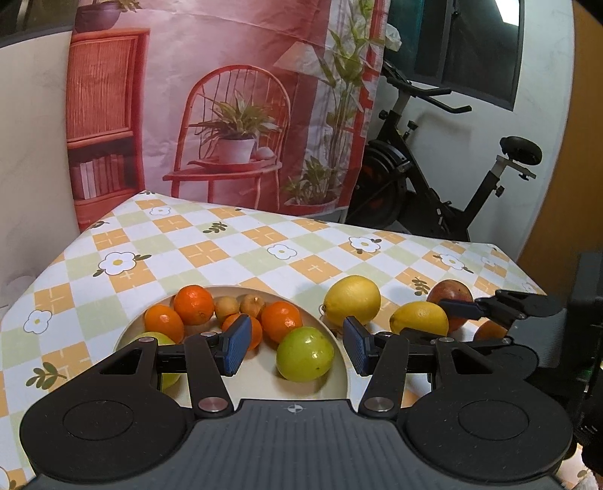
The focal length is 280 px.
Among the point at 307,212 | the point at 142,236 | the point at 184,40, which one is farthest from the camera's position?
the point at 307,212

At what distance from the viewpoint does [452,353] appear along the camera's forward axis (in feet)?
0.268

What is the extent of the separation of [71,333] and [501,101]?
5.819 feet

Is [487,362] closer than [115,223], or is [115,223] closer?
[487,362]

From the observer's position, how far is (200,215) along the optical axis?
0.477 metres

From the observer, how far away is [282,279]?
1.166 ft

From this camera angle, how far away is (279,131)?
928mm

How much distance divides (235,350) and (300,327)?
126 mm

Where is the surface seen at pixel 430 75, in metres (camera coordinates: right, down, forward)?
(0.823, -1.094, 1.319)

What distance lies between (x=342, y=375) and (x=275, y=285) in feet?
0.510

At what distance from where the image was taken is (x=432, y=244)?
531mm

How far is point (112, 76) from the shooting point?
0.473 m

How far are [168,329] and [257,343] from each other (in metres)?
0.078

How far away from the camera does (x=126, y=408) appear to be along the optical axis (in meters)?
0.051

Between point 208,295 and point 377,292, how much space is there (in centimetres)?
16.8

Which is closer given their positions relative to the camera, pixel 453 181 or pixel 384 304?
pixel 384 304

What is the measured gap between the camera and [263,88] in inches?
31.30

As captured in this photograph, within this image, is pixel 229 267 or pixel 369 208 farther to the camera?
pixel 369 208

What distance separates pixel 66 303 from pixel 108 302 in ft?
0.192

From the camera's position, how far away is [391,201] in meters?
1.356

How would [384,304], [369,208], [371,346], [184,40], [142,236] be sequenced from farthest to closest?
[369,208], [184,40], [142,236], [384,304], [371,346]

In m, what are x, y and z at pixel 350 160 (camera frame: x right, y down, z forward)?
(0.258, -0.446, 1.264)

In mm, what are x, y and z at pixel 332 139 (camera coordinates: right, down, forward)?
(156, -491, 1127)
